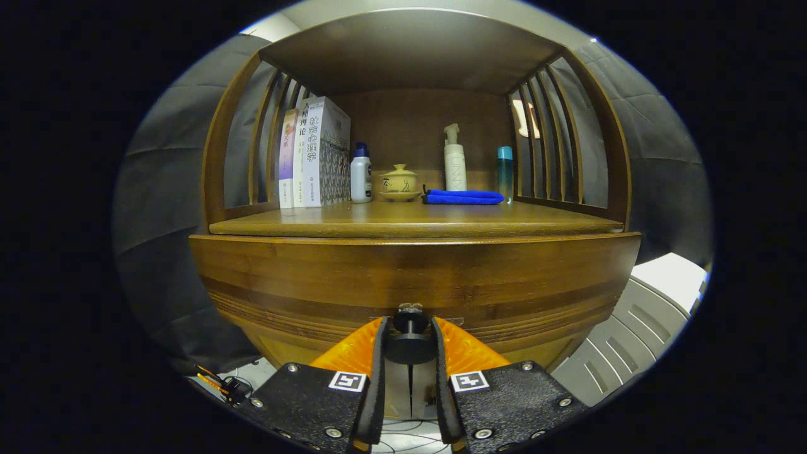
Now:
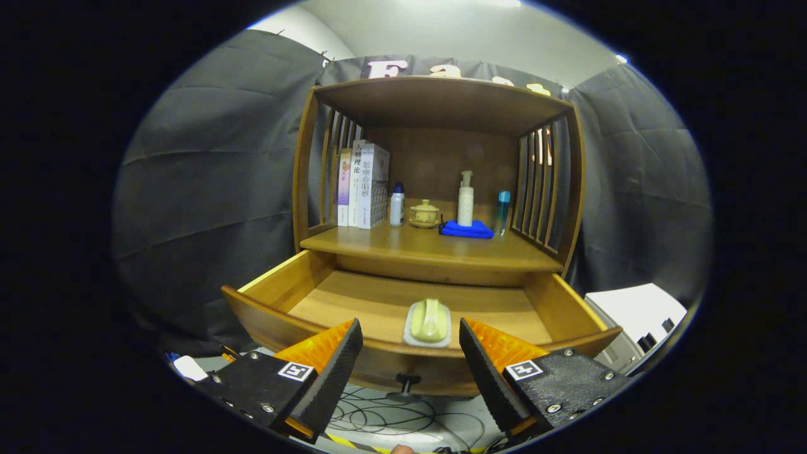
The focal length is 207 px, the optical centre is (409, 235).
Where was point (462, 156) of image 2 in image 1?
[442, 117]
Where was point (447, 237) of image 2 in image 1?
[436, 207]
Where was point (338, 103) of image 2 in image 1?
[284, 62]
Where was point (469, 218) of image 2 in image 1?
[462, 183]
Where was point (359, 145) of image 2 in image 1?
[307, 103]
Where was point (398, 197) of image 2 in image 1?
[361, 161]
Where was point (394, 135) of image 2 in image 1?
[356, 100]
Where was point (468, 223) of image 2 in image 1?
[461, 188]
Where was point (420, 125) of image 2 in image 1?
[386, 86]
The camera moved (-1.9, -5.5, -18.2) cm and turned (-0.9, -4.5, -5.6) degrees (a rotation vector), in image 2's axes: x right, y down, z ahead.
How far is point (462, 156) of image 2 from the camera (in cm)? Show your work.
Same point in image 1: (442, 117)
Lens distortion: too large to triangulate
Depth by eye: about 61.6 cm
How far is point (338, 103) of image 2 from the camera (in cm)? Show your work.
Same point in image 1: (284, 62)
Lens distortion: too large to triangulate
Depth by eye: about 38.5 cm
